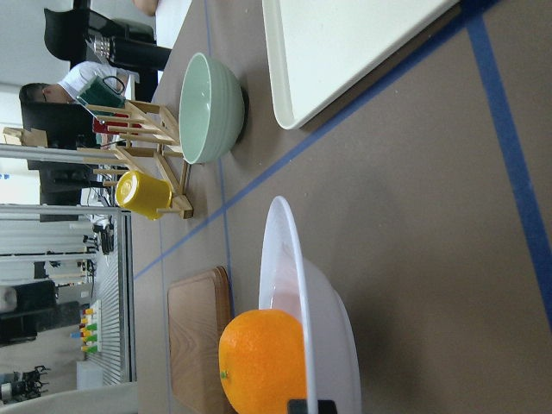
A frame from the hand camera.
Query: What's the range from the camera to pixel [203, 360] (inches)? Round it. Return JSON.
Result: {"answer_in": 23}
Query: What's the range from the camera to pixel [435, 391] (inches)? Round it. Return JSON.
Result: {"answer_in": 9}
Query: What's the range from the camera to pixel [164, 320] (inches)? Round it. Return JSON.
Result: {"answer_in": 34}
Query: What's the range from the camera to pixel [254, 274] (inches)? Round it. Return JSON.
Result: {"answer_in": 19}
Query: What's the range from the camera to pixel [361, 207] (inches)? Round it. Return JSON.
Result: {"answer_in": 12}
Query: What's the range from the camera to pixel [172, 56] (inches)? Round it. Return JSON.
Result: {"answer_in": 33}
